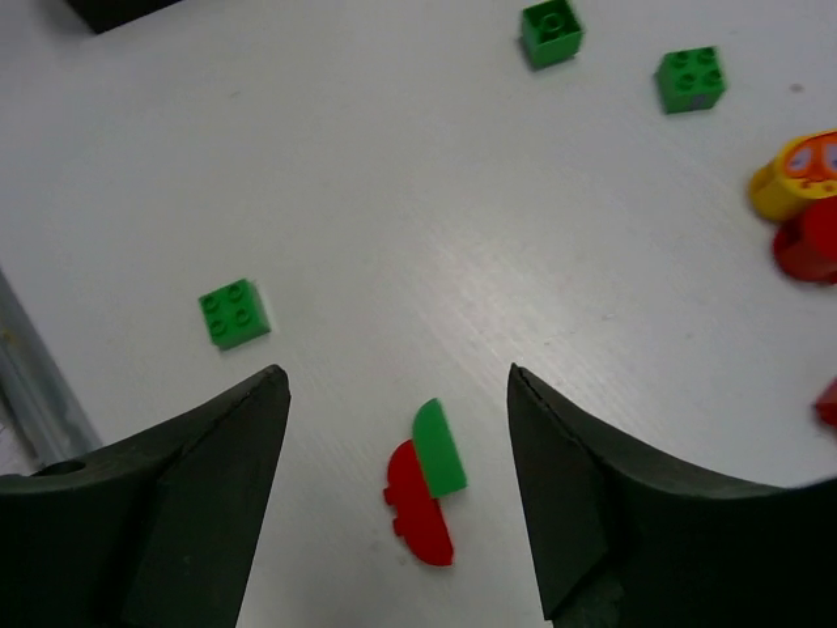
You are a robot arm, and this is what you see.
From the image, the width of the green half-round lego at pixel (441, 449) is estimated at 2.0 centimeters.
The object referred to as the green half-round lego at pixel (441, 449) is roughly 4.6 centimeters long.
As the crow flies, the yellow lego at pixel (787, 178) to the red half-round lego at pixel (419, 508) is 26.7 centimeters.
